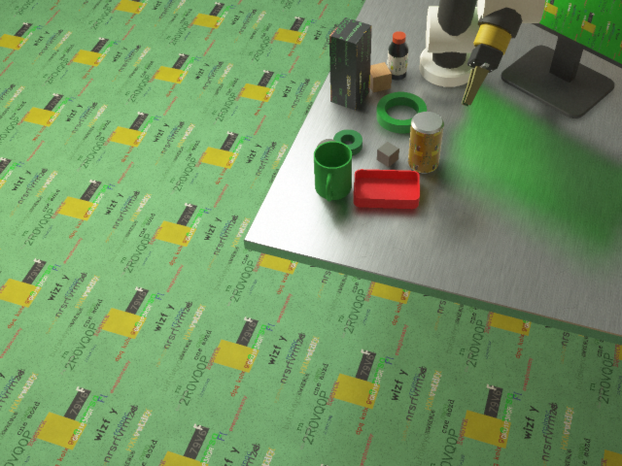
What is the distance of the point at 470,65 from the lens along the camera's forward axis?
153.6cm

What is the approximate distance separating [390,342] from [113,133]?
1254 mm

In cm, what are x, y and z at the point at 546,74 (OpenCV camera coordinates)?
(55.2, -37.2, 185.3)

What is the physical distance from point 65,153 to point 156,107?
0.36 metres

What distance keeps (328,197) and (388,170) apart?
157 mm

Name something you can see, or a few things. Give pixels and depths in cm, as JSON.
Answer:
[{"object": "cube", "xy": [380, 78], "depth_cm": 181.8}, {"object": "bottle", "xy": [397, 56], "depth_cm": 182.0}]

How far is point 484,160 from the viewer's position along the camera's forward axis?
1.70m

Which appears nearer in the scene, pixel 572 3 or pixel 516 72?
pixel 572 3

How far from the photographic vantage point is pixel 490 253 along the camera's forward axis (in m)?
1.54

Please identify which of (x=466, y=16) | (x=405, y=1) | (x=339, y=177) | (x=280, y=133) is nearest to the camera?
(x=339, y=177)

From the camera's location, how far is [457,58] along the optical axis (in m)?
1.82

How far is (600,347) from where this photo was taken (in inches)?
84.90

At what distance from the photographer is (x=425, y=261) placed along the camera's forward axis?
1530mm

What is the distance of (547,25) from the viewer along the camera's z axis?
1770 millimetres

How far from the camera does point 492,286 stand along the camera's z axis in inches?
58.55

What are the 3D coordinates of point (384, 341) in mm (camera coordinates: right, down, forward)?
(203, 300, 2191)

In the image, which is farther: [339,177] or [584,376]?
[584,376]

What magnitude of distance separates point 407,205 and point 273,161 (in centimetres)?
110.2
